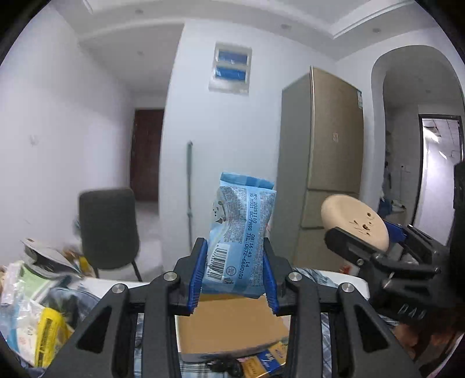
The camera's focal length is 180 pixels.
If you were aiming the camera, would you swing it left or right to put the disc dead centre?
right
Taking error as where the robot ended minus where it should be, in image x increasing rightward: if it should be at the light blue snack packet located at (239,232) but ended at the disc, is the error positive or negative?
positive
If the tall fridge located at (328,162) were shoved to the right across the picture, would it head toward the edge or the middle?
the edge
